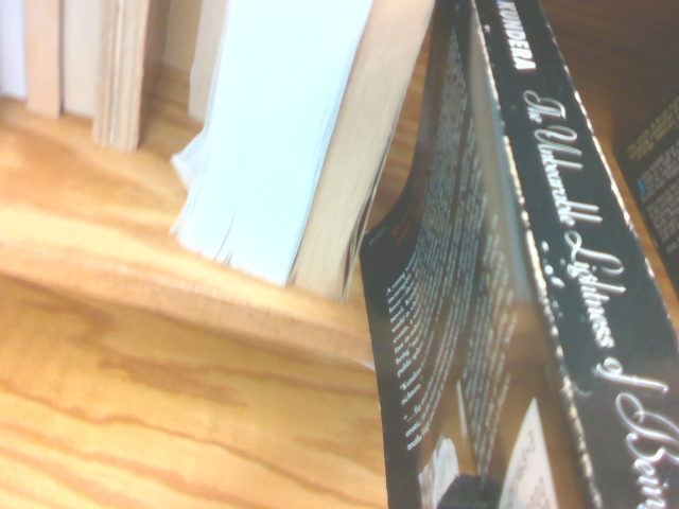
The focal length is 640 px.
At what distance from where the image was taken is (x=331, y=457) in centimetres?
60.5

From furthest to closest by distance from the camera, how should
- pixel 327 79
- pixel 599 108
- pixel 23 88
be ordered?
pixel 599 108
pixel 23 88
pixel 327 79

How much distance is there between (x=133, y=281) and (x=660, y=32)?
0.460 meters

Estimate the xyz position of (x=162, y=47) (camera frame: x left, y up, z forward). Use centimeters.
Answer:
(8.2, 9.2, 29.7)

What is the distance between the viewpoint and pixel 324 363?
0.669 metres

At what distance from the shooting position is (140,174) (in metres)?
0.262

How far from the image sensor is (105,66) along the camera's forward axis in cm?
23.9

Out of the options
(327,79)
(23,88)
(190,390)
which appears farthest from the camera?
(190,390)

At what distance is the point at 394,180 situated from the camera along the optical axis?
0.317m

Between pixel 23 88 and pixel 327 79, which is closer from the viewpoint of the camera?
pixel 327 79

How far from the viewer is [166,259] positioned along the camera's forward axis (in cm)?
23.9

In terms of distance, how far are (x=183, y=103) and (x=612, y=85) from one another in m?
0.314

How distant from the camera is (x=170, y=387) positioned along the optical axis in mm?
603

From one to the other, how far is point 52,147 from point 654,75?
430mm

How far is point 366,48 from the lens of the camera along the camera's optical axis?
0.178 metres

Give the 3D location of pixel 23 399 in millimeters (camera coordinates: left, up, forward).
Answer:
(270, -129, 553)

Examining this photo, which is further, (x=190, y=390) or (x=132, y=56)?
(x=190, y=390)

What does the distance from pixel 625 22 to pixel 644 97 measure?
79 millimetres

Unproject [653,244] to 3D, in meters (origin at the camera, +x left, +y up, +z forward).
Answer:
(-0.169, 0.002, 0.352)

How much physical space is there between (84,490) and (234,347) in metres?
0.188

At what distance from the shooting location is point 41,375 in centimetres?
57.1

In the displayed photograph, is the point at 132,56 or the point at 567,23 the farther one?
the point at 567,23

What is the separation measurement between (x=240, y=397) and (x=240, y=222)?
0.425m
